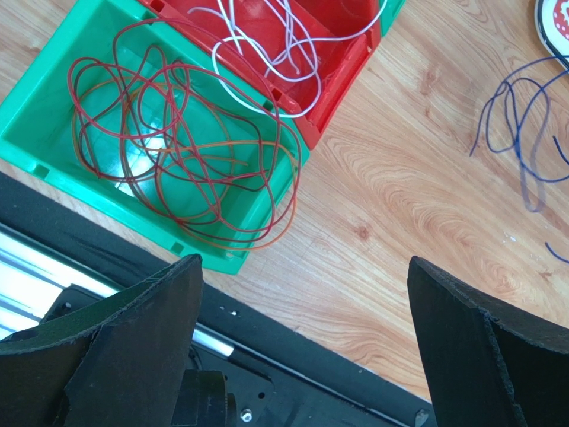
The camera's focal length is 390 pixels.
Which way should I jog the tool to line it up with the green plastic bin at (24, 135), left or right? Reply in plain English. With the gripper as reference, the green plastic bin at (24, 135) sits to the left.
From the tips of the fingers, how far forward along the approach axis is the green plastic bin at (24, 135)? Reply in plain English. Counting only the direction the gripper points, the green plastic bin at (24, 135) is ahead of the jaw tips by 4.2 inches.
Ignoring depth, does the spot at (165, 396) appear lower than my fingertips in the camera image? Yes.
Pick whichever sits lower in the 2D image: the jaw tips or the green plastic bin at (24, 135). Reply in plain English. The jaw tips are lower in the 2D image.
